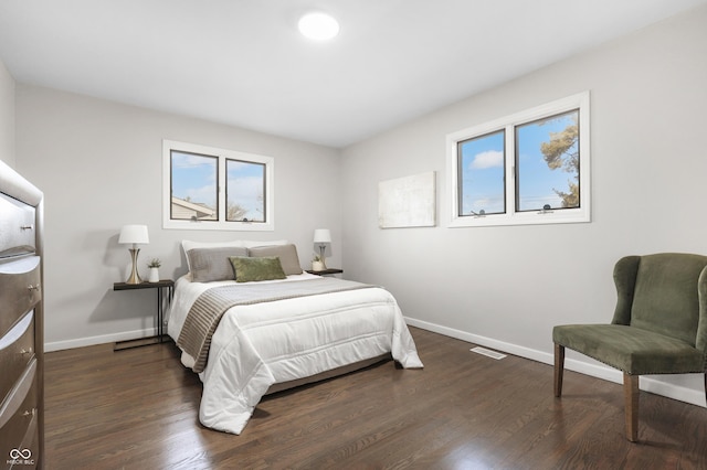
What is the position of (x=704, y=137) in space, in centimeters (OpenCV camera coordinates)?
(226, -63, 214)

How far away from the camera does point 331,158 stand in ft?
17.5

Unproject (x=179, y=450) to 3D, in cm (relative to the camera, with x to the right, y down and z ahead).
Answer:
(-89, 111, 171)

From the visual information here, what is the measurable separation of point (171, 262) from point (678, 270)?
4.52 metres

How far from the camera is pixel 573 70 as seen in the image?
2740mm

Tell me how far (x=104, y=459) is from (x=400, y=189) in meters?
3.64

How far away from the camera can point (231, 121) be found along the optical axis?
4.18 metres

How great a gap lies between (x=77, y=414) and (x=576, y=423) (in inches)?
119

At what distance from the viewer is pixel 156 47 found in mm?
2582

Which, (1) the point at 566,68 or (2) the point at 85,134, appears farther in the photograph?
(2) the point at 85,134

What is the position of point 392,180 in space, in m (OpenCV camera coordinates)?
(0.52, -0.72, 4.41)

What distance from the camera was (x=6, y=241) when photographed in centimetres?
80

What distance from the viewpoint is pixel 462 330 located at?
3.58m

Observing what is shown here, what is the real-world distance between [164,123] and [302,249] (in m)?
2.36

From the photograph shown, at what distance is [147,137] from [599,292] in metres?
4.66

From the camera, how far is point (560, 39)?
8.23 feet

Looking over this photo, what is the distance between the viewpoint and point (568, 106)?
2768 millimetres

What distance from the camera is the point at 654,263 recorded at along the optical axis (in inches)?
87.7

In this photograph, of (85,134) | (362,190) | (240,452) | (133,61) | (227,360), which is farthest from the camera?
(362,190)

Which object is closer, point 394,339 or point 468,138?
point 394,339

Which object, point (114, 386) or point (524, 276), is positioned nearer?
point (114, 386)

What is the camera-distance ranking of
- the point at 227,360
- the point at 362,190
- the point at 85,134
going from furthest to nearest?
1. the point at 362,190
2. the point at 85,134
3. the point at 227,360

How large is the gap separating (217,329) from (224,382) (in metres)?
0.37
